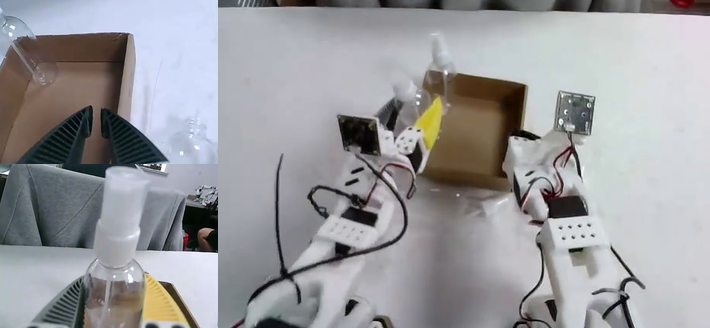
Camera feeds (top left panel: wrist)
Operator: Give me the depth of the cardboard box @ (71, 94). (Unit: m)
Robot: 0.287 metres
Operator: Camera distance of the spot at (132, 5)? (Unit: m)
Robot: 0.378 metres
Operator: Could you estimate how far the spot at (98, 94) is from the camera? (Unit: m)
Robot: 0.278 metres
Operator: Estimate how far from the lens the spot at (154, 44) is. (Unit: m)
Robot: 0.313 metres
